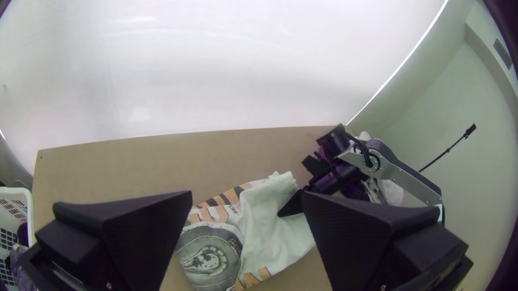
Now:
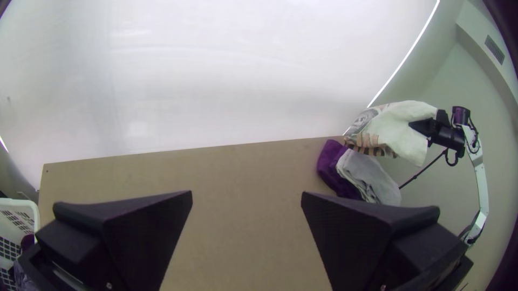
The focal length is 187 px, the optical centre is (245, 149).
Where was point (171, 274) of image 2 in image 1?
hidden
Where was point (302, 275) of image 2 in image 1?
[298, 270]
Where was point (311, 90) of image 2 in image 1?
[314, 76]
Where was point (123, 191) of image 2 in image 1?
[114, 177]
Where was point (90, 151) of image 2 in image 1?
[86, 136]
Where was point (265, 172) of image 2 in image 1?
[263, 159]
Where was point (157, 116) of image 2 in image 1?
[152, 99]
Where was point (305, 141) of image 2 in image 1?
[306, 129]
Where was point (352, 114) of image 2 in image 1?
[356, 104]
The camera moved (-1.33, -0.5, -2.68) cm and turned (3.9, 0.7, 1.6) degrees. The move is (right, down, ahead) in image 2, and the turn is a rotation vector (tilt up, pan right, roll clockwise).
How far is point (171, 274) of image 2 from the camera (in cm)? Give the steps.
In image 1: hidden, so can't triangulate
Depth ≈ 29.8 cm
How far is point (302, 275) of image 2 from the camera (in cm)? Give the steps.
In image 1: (298, 270)
Lens distortion: too large to triangulate
Depth ≈ 37.7 cm
